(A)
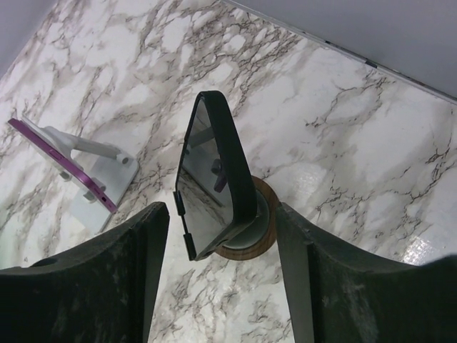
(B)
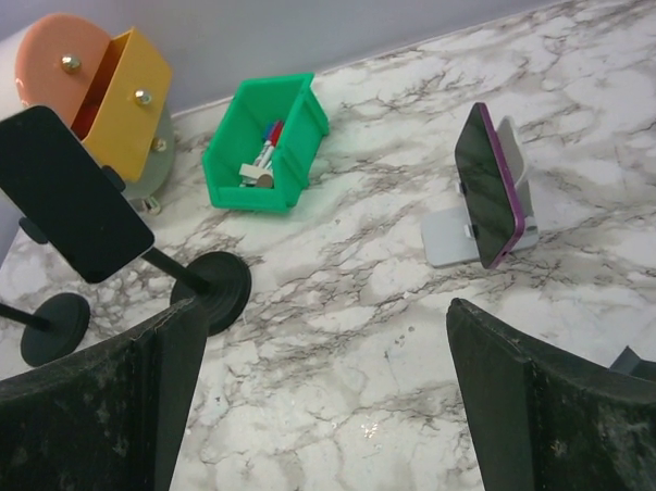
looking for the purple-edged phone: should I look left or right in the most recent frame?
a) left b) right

b

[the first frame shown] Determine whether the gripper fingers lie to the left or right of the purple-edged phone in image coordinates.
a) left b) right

b

